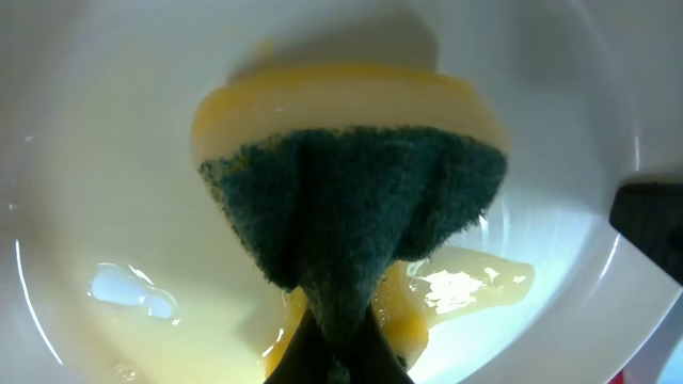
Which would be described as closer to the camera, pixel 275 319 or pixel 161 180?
pixel 161 180

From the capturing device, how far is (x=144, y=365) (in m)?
0.103

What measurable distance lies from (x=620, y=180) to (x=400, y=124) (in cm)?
7.6

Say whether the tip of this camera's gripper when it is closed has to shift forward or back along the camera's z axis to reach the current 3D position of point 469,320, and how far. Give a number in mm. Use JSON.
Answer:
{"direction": "forward", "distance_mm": 26}

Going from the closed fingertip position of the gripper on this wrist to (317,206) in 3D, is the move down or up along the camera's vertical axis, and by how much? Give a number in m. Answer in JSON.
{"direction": "up", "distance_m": 0.031}

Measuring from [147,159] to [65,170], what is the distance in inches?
0.69

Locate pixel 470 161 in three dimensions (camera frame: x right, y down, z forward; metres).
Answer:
(0.034, -0.008, 0.091)

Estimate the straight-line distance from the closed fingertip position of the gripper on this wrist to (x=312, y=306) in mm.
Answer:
22

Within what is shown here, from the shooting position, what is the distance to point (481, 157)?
0.092 meters

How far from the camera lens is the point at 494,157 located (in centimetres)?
9.4

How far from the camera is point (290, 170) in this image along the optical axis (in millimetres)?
70

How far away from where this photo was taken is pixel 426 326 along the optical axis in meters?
0.119

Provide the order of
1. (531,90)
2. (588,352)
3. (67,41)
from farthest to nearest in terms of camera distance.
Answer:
(588,352), (531,90), (67,41)

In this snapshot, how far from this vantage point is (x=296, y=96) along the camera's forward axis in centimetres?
7.6

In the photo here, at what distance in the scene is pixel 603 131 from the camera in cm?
9.7

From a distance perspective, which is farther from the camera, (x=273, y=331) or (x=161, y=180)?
(x=273, y=331)

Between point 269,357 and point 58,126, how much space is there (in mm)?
85

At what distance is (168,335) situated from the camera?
4.04 inches

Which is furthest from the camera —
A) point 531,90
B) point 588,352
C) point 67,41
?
point 588,352

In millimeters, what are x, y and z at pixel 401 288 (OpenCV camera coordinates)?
(18, 30, 108)

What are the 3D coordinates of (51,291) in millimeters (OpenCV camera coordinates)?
(-74, 25, 87)

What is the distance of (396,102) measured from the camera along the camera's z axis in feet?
0.270

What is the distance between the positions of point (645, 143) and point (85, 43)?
0.467 feet

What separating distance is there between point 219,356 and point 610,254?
0.444 feet

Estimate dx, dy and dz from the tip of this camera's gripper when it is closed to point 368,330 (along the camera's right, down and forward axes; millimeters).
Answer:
(6, -5, -23)

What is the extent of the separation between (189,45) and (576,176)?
109mm

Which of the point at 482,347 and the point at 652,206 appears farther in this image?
the point at 482,347
